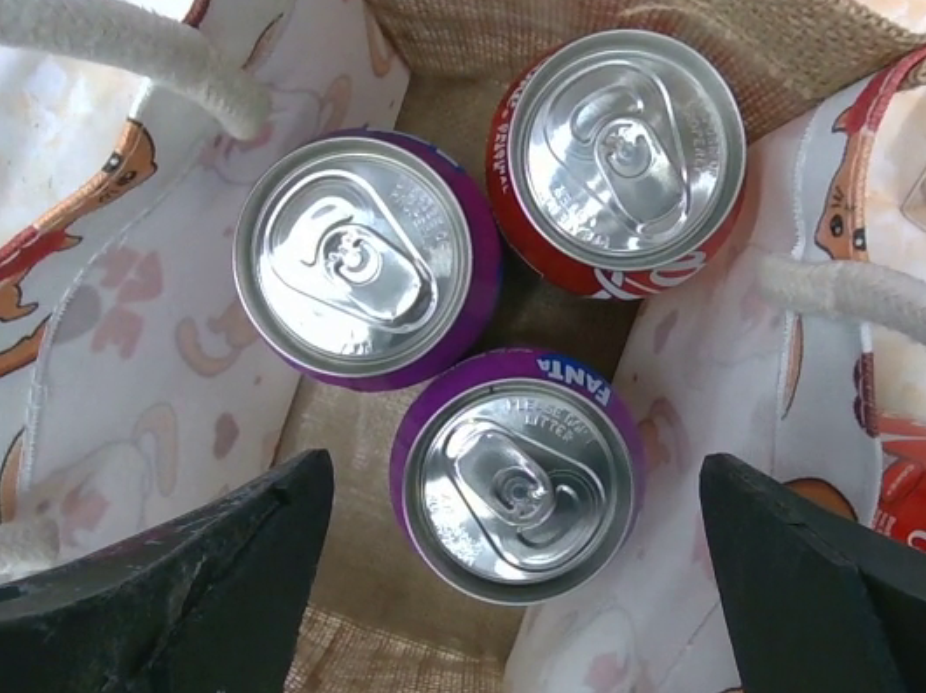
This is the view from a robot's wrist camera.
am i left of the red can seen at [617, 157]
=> Yes.
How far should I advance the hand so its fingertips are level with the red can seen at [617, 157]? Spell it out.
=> Five centimetres.
